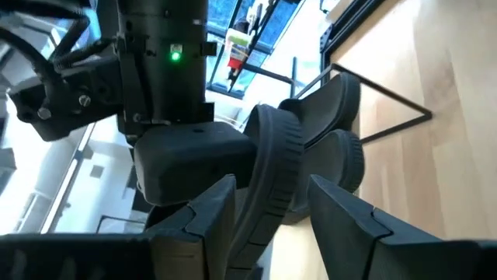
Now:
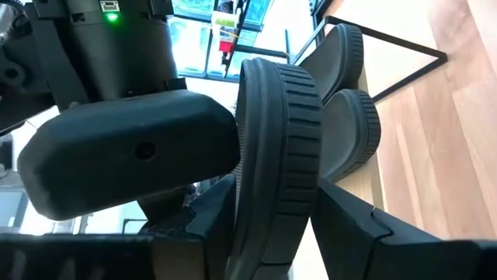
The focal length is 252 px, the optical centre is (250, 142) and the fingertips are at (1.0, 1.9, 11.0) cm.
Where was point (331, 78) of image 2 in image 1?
[329, 117]
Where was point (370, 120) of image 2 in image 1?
[356, 159]
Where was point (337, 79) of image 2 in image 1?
[334, 120]
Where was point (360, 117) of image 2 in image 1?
[349, 155]
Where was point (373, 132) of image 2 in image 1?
[358, 170]
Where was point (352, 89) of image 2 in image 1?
[346, 130]
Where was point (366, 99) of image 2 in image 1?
[356, 141]
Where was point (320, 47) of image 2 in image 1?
[324, 87]
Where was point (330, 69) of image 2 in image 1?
[329, 110]
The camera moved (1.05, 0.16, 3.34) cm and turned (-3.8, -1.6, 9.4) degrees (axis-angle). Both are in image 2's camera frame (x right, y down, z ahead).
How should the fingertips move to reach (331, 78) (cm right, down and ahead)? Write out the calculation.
In image 1: (329, 117)
Lens distortion: small
Corrected for the turn = (329, 117) rotated by (3.8, 1.6, -9.4) degrees = (331, 86)
Shift in y = 86 - 78 = 8 px, too small to triangulate
Depth by eye ≈ 26.8 cm
Right of the camera = (x - centre x) × depth / focal length = (331 - 250) × 26.8 / 252 = 8.6 cm
Down from the camera = (y - centre y) × depth / focal length = (78 - 142) × 26.8 / 252 = -6.8 cm
From the fingertips = (right, down, depth) - fingertips = (8.6, -6.8, 26.8) - (1.0, 1.9, 11.0) = (7.6, -8.7, 15.8) cm
Is that point where the fingertips would close? no
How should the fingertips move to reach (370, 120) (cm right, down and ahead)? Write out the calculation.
In image 1: (356, 159)
Lens distortion: small
Corrected for the turn = (356, 159) rotated by (3.8, 1.6, -9.4) degrees = (364, 124)
Shift in x = 364 - 370 = -6 px, too small to triangulate
Depth by eye ≈ 22.3 cm
Right of the camera = (x - centre x) × depth / focal length = (370 - 250) × 22.3 / 252 = 10.6 cm
Down from the camera = (y - centre y) × depth / focal length = (120 - 142) × 22.3 / 252 = -1.9 cm
From the fingertips = (right, down, depth) - fingertips = (10.6, -1.9, 22.3) - (1.0, 1.9, 11.0) = (9.6, -3.8, 11.3) cm
Is that point where the fingertips would close? no
